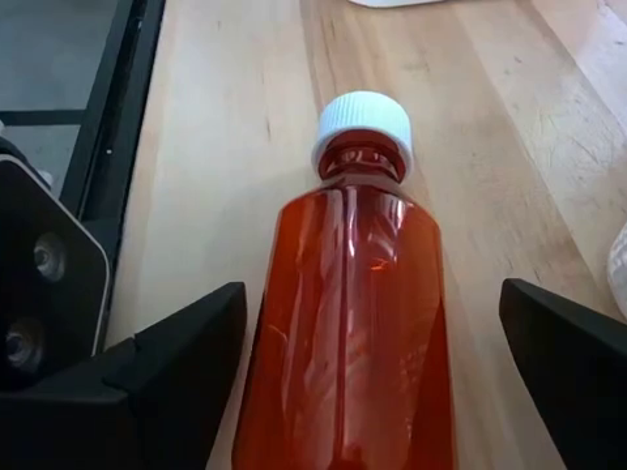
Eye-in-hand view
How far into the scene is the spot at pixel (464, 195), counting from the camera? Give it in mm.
Roughly 143 millimeters

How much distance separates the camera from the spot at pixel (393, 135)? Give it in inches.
Roughly 4.5 inches

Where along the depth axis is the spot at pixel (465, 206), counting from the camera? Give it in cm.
Roughly 14.0 centimeters

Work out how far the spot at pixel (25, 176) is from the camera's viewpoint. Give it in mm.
Roughly 83 millimeters

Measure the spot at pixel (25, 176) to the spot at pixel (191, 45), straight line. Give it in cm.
Roughly 12.5 centimeters

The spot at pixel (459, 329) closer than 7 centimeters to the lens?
No

